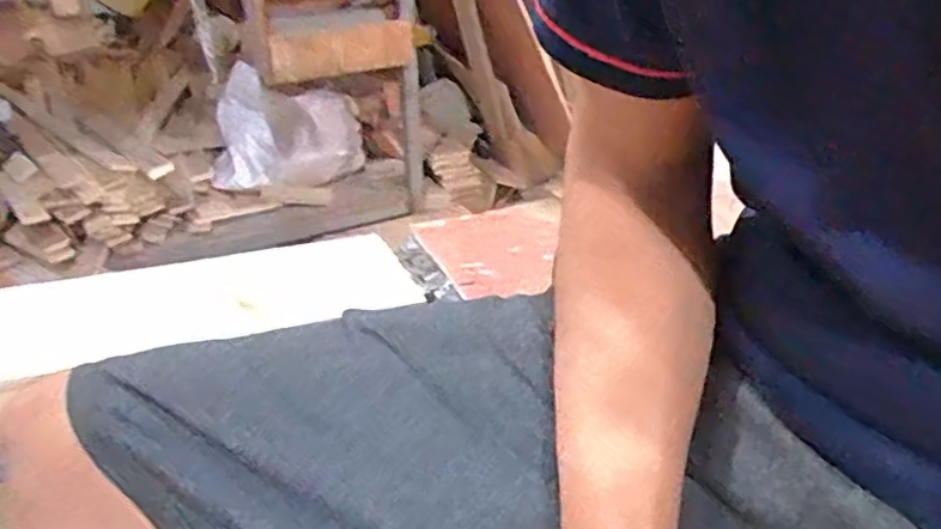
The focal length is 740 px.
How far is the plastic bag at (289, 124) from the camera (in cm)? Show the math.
Endpoints: (217, 124), (360, 124)
Real size ≈ 27.3 cm
Size in the image = 360 − 217 = 143 px
Depth = focal length × real size / size in the image = 740 × 27.3 / 143 = 141.3 cm
